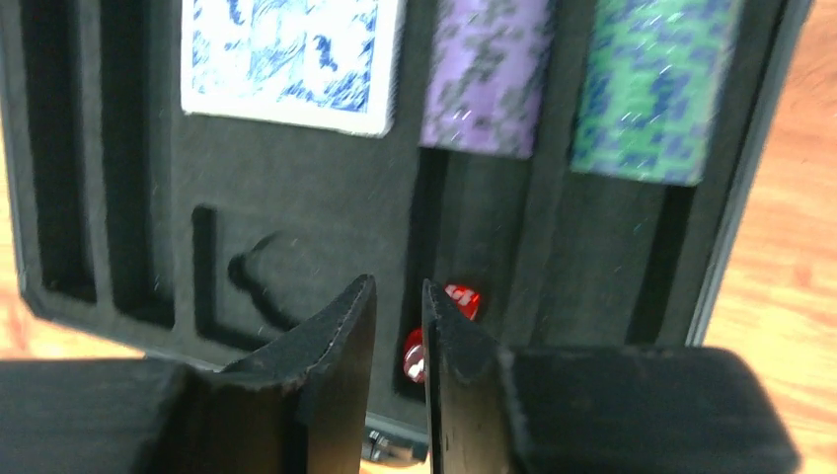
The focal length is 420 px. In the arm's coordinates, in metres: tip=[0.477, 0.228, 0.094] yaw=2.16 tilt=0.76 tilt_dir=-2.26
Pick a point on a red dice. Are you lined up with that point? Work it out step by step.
Red dice: pixel (414, 365)
Spot straight below the gripper: (412, 272)
Offset right in the picture: about -0.002 m
Offset up in the picture: about -0.042 m
Picture right, in the arm's axes = (cos(yaw), sin(yaw)) = (cos(2.16), sin(2.16)) = (-0.556, 0.831)
Picture up, in the arm's axes = (-sin(yaw), cos(yaw)) = (-0.831, -0.556)
Move = offset right * picture right + offset up * picture up = -0.002 * (-0.556, 0.831) + (-0.042) * (-0.831, -0.556) = (0.036, 0.022) m
Goal = tip + move = (0.477, 0.228) + (0.036, 0.022) = (0.513, 0.250) m
Length of the move = sqrt(0.036^2 + 0.022^2) = 0.042 m
Lined up (within 0.02 m)? 0.042 >= 0.02, so no
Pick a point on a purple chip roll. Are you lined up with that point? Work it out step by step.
Purple chip roll: pixel (493, 39)
Spot straight below the gripper: (412, 272)
Offset right in the picture: about 0.032 m
Offset up in the picture: about 0.078 m
Picture right, in the arm's axes = (cos(yaw), sin(yaw)) = (cos(2.16), sin(2.16)) = (-0.556, 0.831)
Picture up, in the arm's axes = (-sin(yaw), cos(yaw)) = (-0.831, -0.556)
Move = offset right * picture right + offset up * picture up = 0.032 * (-0.556, 0.831) + 0.078 * (-0.831, -0.556) = (-0.083, -0.017) m
Goal = tip + move = (0.477, 0.228) + (-0.083, -0.017) = (0.394, 0.211) m
Length of the move = sqrt((-0.083)^2 + (-0.017)^2) = 0.085 m
Lined up (within 0.02 m)? 0.085 >= 0.02, so no
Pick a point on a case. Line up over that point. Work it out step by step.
Case: pixel (143, 211)
Spot straight below the gripper: (412, 272)
Offset right in the picture: about -0.154 m
Offset up in the picture: about 0.019 m
Picture right, in the arm's axes = (cos(yaw), sin(yaw)) = (cos(2.16), sin(2.16)) = (-0.556, 0.831)
Picture up, in the arm's axes = (-sin(yaw), cos(yaw)) = (-0.831, -0.556)
Move = offset right * picture right + offset up * picture up = -0.154 * (-0.556, 0.831) + 0.019 * (-0.831, -0.556) = (0.070, -0.139) m
Goal = tip + move = (0.477, 0.228) + (0.070, -0.139) = (0.547, 0.089) m
Length of the move = sqrt(0.070^2 + (-0.139)^2) = 0.156 m
Lined up to begin with (within 0.02 m)? 0.156 >= 0.02, so no
